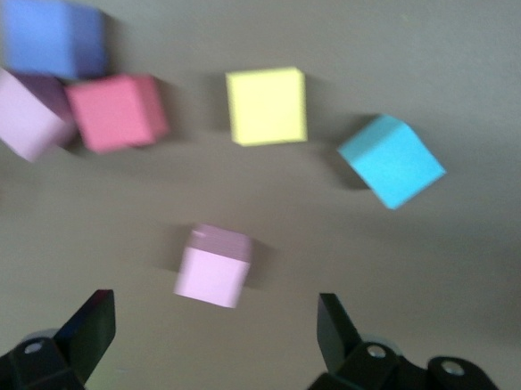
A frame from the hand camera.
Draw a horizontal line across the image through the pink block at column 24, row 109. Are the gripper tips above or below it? Below
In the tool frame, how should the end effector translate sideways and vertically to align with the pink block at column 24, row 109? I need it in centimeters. Left by 18.9 cm, then up by 11.5 cm
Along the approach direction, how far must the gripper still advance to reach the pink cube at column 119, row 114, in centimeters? Around 16.1 cm
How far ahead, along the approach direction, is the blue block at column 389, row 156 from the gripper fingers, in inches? Around 5.8 in
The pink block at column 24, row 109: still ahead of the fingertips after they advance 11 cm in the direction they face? Yes
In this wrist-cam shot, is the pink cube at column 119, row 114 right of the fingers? No
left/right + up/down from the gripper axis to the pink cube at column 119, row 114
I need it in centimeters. Left by 9.8 cm, then up by 10.9 cm
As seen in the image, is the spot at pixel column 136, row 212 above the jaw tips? Yes
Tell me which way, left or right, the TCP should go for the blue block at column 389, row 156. Right
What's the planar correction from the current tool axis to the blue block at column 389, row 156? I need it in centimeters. Right by 14.4 cm, then up by 7.1 cm
